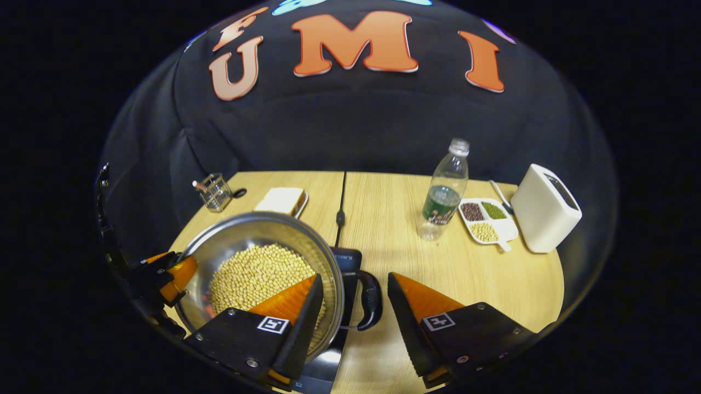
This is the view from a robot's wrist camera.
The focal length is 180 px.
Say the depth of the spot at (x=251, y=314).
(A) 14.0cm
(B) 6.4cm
B
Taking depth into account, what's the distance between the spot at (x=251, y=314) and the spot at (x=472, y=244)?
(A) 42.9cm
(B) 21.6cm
A
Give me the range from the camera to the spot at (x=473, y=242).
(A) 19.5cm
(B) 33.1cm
B
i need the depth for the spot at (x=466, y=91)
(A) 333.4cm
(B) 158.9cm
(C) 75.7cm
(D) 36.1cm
D
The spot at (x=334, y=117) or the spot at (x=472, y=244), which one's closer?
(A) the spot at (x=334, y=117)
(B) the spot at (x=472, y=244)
B
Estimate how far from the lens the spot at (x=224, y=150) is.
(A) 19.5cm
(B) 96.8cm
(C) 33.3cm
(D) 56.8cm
D
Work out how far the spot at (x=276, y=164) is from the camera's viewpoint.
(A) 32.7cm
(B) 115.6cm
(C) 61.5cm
C
